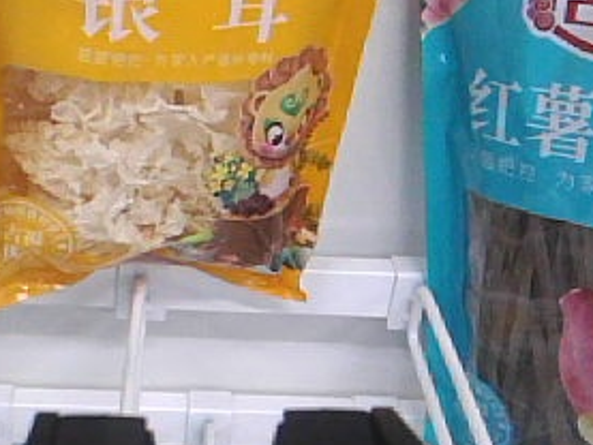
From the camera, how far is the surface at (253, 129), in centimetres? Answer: 45.4 cm
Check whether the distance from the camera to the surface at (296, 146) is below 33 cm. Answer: no
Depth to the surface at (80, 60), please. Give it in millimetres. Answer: 411 mm
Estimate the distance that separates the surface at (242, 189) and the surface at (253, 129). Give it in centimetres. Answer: 2.9 cm
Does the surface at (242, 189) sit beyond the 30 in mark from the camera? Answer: no
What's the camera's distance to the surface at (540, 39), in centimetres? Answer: 44.2 cm
